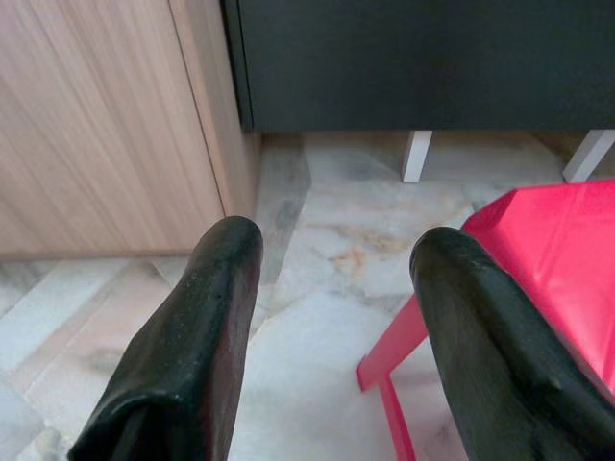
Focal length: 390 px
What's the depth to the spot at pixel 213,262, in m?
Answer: 0.075 meters from the camera.
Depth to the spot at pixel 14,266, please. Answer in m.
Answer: I'd say 0.792 meters.
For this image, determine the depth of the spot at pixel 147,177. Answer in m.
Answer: Somewhere near 0.555 meters.
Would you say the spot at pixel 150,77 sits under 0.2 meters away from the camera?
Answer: no
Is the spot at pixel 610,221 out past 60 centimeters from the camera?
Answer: no
